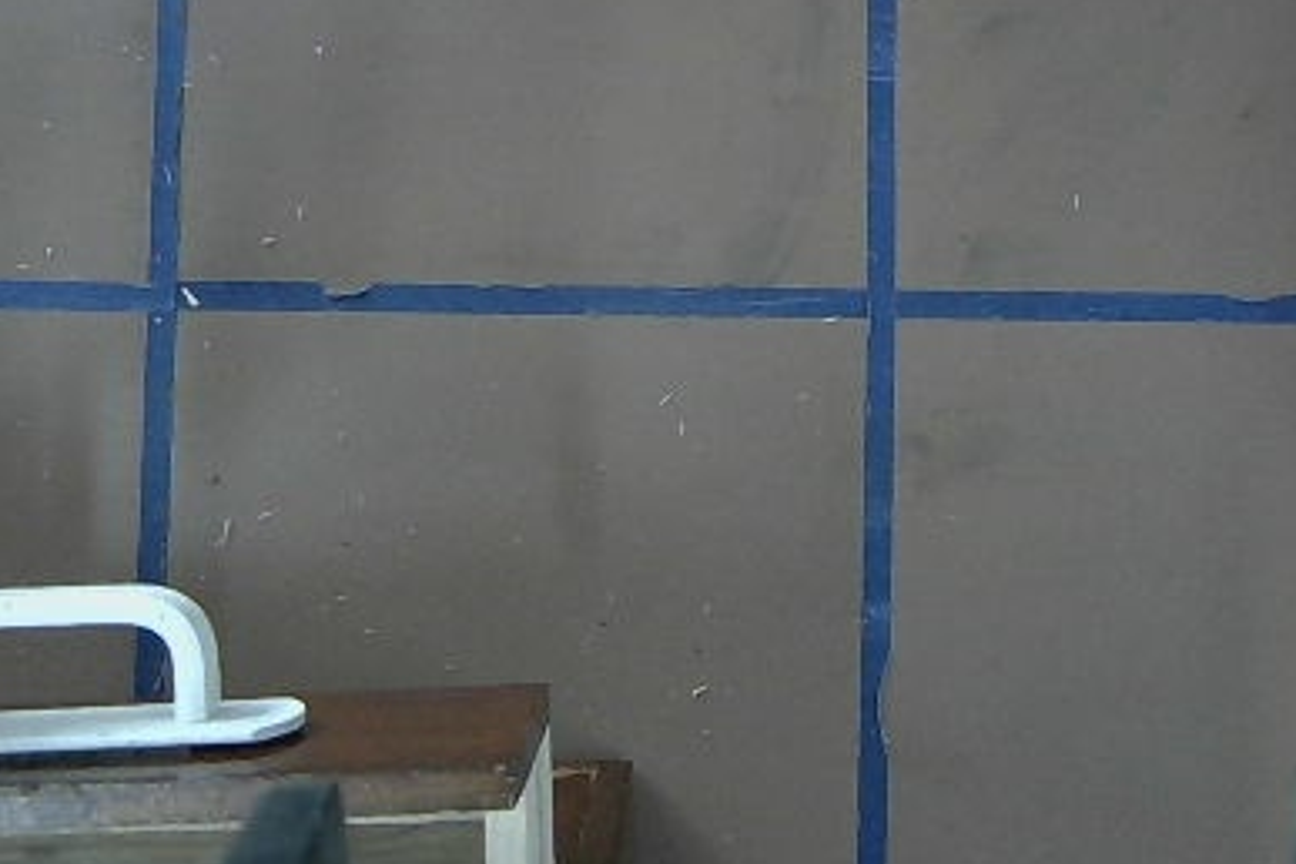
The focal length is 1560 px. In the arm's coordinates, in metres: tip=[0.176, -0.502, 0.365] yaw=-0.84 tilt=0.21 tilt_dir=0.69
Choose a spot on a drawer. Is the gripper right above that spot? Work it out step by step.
Drawer: pixel (122, 855)
Spot straight below the gripper: (734, 539)
Gap right in the picture ≈ -0.144 m
Gap up in the picture ≈ -0.055 m
Picture right, in the arm's axes = (cos(yaw), sin(yaw)) = (cos(-0.84), sin(-0.84)) = (0.667, -0.745)
Picture up, in the arm's axes = (-sin(yaw), cos(yaw)) = (0.745, 0.667)
Move = gap right * picture right + gap up * picture up = -0.144 * (0.667, -0.745) + (-0.055) * (0.745, 0.667) = (-0.137, 0.071) m
Goal = tip + move = (0.176, -0.502) + (-0.137, 0.071) = (0.039, -0.431) m
Distance to move = sqrt((-0.137)^2 + 0.071^2) = 0.154 m
Lined up (within 0.02 m)? 0.154 >= 0.02, so no
